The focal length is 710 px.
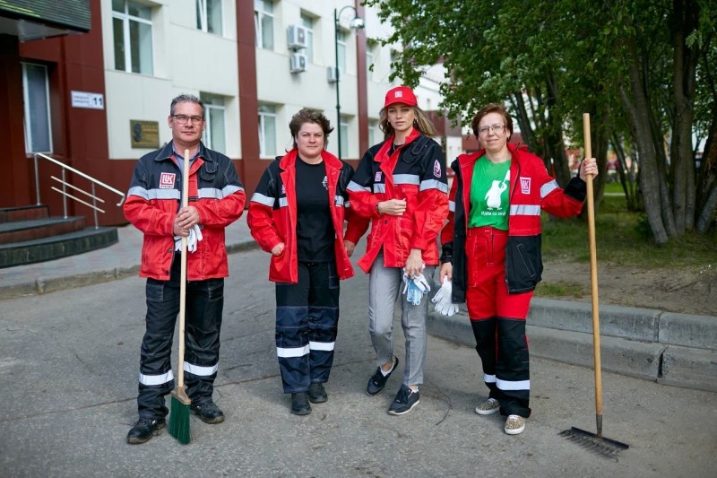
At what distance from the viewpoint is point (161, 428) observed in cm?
427

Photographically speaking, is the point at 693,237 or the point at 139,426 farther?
the point at 693,237

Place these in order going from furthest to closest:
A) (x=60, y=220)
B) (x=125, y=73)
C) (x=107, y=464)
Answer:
(x=125, y=73) → (x=60, y=220) → (x=107, y=464)

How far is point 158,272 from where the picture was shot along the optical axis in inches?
164

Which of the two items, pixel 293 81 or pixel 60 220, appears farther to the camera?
pixel 293 81

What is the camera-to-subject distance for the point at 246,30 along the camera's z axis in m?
20.6

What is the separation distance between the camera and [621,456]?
3.76 metres

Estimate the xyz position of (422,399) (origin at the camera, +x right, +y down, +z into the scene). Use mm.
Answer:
(435, 1089, 4801)

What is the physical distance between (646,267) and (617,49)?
2508 millimetres

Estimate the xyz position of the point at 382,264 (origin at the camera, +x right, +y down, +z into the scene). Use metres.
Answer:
(0.16, 0.16, 4.63)

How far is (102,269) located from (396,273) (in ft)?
21.5

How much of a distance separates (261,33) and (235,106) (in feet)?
10.1

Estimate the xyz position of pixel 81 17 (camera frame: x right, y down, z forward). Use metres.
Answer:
(-4.99, -3.98, 12.73)

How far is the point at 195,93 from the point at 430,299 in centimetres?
1320

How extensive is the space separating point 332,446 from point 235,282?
232 inches

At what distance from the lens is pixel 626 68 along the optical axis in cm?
838

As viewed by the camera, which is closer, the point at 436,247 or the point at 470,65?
the point at 436,247

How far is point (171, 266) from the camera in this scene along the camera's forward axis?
4227 mm

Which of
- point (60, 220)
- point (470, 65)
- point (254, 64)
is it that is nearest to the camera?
point (470, 65)

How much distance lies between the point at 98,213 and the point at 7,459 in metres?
12.6

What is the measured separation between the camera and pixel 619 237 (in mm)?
10359

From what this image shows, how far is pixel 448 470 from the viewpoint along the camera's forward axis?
3.65 m

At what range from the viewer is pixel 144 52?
56.8 ft
